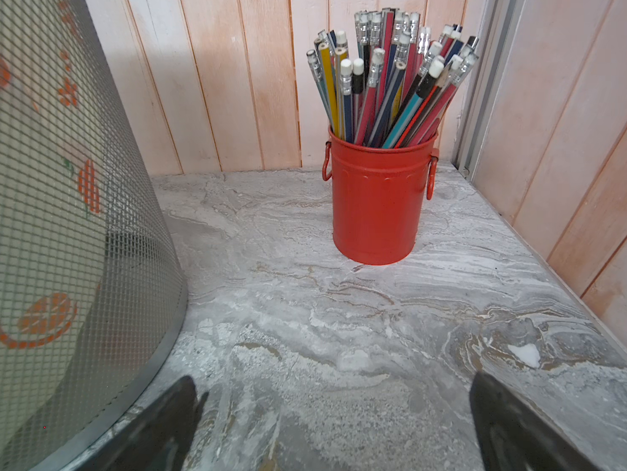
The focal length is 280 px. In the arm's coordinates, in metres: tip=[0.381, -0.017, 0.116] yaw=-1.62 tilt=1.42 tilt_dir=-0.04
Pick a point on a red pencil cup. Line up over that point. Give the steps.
Red pencil cup: pixel (376, 209)
Spot straight below the gripper: below the picture
Offset right in the picture ≈ 0.030 m
Offset up in the picture ≈ 0.170 m
Picture right, in the arm's axes = (cos(yaw), sin(yaw)) = (cos(-1.62), sin(-1.62)) = (-0.049, -0.999)
Picture up, in the arm's axes = (-sin(yaw), cos(yaw)) = (0.999, -0.049)
Move = offset right × picture right + offset up × picture up = 0.030 × (-0.049, -0.999) + 0.170 × (0.999, -0.049) = (0.168, -0.038) m
Goal = tip + move = (0.381, -0.017) + (0.168, -0.038) = (0.549, -0.055) m
Length of the move = √(0.168² + (-0.038)²) = 0.172 m
Already lined up (within 0.02 m)? 0.172 ≥ 0.02, so no
